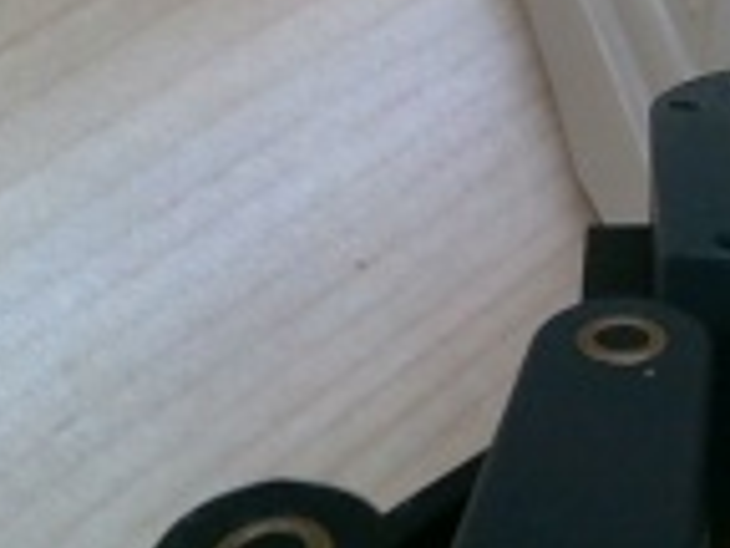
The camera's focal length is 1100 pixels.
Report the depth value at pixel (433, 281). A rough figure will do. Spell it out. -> Sixteen centimetres
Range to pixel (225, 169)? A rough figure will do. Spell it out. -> Sixteen centimetres
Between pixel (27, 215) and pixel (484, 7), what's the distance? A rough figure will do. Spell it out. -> Seven centimetres
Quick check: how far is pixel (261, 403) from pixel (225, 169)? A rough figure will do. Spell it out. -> Three centimetres
